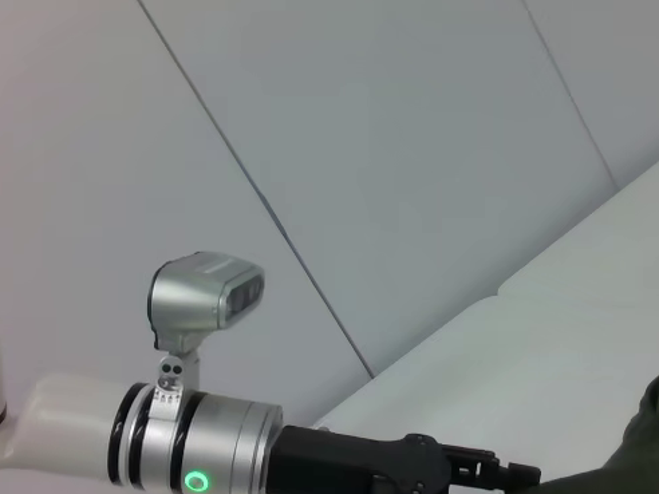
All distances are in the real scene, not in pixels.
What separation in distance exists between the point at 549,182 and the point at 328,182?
0.273 meters

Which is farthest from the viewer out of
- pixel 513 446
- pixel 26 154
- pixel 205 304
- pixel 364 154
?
pixel 364 154

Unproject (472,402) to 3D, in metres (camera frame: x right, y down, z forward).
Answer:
(0.121, 0.132, 0.685)

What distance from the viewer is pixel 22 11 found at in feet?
2.480

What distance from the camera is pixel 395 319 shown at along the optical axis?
2.933 feet

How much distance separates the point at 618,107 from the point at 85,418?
756 millimetres

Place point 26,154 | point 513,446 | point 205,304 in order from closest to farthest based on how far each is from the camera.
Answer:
point 205,304
point 513,446
point 26,154

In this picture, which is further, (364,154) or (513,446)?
(364,154)

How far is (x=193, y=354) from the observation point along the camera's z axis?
46.7cm

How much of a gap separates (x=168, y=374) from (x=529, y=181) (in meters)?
0.598

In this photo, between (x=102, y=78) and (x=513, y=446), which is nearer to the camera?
(x=513, y=446)

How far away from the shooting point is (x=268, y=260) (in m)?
0.845

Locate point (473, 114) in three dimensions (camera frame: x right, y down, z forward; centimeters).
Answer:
(16.2, -15.0, 91.0)

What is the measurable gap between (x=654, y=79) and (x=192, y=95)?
0.561 metres

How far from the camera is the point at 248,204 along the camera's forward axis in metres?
0.835

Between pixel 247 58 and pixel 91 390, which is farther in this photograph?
pixel 247 58

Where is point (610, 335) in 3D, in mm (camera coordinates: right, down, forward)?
(227, 72, 649)

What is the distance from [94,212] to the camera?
0.787m

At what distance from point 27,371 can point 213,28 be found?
0.374 m

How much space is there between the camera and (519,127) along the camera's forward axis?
929 millimetres

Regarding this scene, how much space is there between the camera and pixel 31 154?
0.766 metres

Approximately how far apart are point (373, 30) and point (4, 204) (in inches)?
16.02

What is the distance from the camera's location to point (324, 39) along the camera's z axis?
851 millimetres
